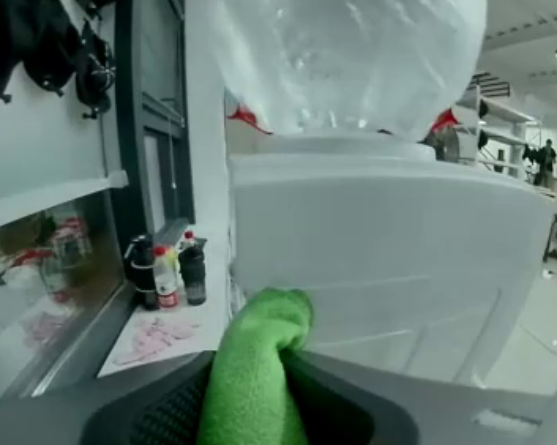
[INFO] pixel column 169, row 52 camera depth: 116.7 centimetres
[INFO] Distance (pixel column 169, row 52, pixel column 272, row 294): 163.0 centimetres
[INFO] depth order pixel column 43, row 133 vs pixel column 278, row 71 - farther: pixel column 43, row 133
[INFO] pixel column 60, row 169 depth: 43.3 centimetres
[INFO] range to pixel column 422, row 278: 12.4 centimetres
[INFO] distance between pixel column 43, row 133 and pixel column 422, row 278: 68.0 centimetres
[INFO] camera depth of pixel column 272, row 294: 10.4 centimetres
